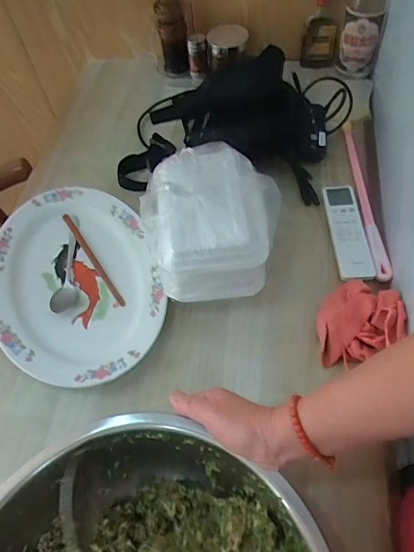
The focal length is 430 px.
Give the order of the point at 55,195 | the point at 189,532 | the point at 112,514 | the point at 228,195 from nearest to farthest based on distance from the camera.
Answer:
the point at 189,532 < the point at 112,514 < the point at 228,195 < the point at 55,195

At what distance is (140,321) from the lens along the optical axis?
584 millimetres

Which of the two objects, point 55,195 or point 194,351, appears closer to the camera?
point 194,351

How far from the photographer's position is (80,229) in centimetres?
69.9

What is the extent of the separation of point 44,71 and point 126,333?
750 mm

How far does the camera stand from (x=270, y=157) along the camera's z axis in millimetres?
721

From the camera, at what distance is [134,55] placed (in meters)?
0.92

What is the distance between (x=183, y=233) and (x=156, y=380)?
195 millimetres

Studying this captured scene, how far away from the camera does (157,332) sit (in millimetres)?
564

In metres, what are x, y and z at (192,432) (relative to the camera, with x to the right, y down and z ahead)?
(-0.015, 0.159, 0.434)

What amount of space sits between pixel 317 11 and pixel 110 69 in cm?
44.2

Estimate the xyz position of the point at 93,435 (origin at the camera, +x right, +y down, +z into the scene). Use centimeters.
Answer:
(-11.5, 16.1, 43.2)

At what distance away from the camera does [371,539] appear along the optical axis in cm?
43.6

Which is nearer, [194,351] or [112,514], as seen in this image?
[112,514]

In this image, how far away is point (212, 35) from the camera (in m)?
0.90

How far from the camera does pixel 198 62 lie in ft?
2.89

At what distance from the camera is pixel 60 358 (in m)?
0.56

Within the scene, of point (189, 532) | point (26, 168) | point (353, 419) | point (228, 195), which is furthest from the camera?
point (26, 168)

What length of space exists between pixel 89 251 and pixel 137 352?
7.99 inches

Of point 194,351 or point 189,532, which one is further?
point 194,351

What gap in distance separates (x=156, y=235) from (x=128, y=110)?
44.9 cm

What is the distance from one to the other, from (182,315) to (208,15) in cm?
70.7

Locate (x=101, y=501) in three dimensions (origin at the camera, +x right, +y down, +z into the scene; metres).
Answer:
(-0.117, 0.250, 0.475)
